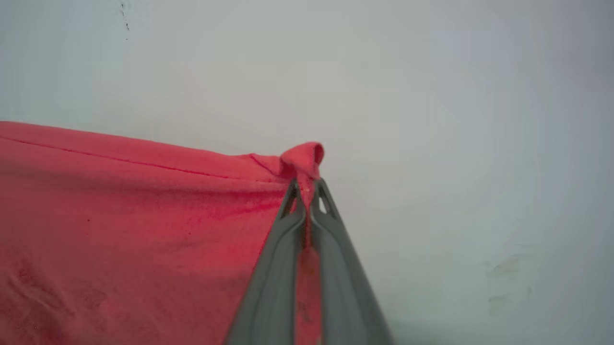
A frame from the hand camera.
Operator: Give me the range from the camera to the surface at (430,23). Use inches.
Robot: 12.6 in
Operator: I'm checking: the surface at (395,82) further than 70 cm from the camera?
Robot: nope
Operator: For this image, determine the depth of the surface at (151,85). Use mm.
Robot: 378 mm
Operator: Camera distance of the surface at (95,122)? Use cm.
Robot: 41.5 cm
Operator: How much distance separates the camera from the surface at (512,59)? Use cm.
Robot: 31.5 cm
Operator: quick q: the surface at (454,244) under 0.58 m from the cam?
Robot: yep
